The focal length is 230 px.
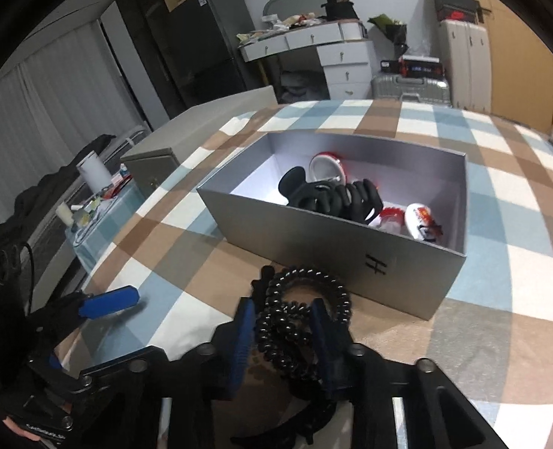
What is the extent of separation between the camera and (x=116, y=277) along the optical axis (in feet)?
0.78

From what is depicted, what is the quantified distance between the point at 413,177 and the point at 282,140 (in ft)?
0.41

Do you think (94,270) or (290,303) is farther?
(94,270)

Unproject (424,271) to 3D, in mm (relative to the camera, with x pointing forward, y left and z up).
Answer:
(90, -68, -20)

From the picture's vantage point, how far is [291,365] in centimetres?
10.0

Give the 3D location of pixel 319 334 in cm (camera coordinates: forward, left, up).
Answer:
(8.7, -1.8, -4.5)

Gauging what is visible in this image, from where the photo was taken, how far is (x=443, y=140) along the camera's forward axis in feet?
0.81

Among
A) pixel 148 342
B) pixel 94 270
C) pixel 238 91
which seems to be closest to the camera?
pixel 148 342

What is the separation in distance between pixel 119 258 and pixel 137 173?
46.7cm

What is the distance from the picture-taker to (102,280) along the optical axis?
0.800ft

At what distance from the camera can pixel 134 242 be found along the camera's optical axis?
27.9 cm

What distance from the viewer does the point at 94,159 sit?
2.928 ft

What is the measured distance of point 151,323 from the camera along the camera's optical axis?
17.2 cm

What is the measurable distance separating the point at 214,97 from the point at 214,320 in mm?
2298

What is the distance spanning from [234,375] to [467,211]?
12.3 cm

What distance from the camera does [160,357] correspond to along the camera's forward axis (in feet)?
0.31

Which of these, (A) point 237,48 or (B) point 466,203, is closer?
(B) point 466,203

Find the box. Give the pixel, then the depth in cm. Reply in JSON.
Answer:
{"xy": [315, 242], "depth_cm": 12.9}

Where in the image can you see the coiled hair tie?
(303, 322)
